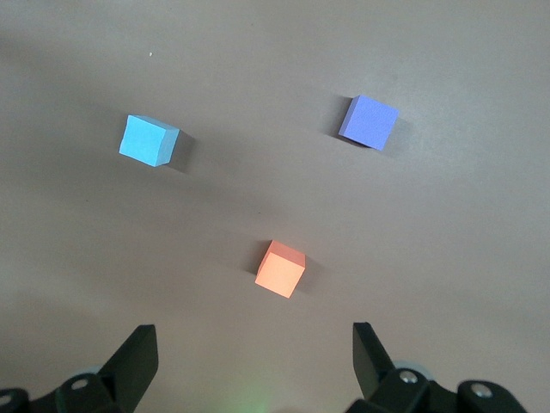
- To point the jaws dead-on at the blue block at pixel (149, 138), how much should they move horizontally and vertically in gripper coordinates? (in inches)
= 6.8 left, then 4.9 up
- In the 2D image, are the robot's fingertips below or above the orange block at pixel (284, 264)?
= below
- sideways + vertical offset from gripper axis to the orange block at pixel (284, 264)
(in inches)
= 1.0 right, then 2.8 down
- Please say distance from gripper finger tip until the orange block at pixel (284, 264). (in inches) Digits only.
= 14.4
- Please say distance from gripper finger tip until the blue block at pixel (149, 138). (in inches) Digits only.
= 15.7
